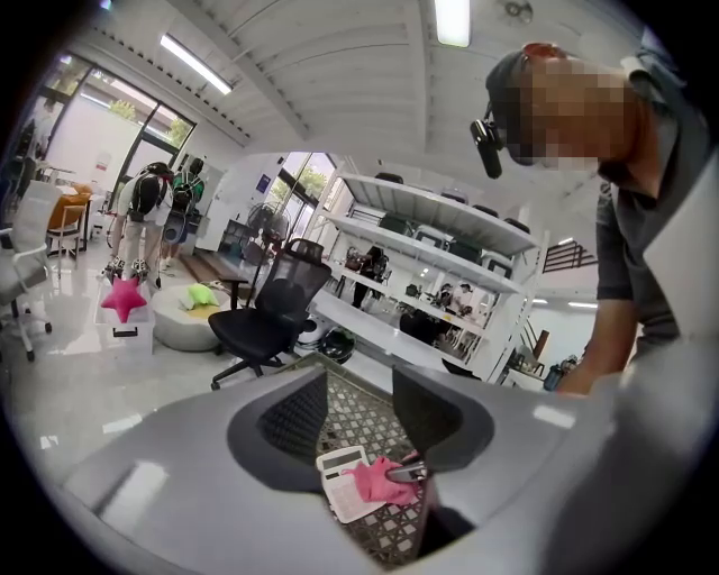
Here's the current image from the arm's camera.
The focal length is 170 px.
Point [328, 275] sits 128.4 cm from the camera.
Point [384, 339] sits 138.5 cm from the camera.
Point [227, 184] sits 272.0 cm from the camera.
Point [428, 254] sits 137.1 cm from the camera.
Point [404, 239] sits 125.5 cm from the camera.
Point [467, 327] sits 111.2 cm from the camera.
